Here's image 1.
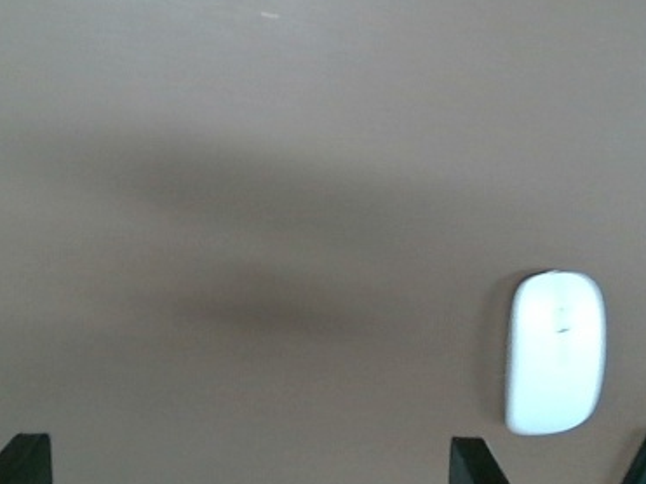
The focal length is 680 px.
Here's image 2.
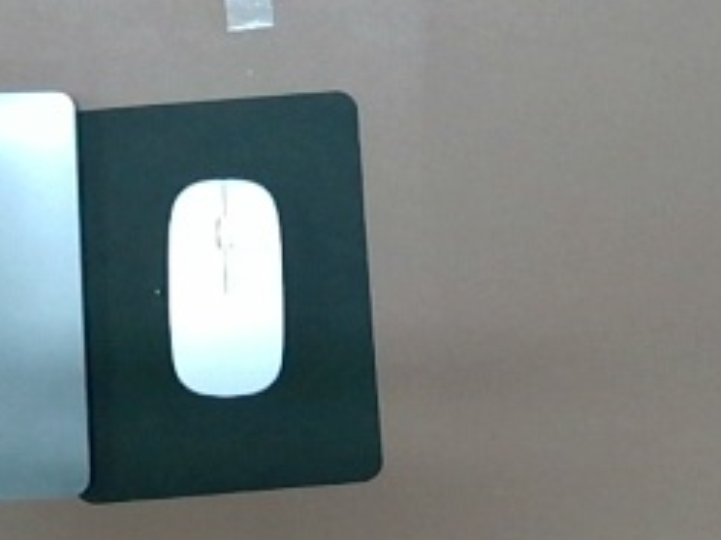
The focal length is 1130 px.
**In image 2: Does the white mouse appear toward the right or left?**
left

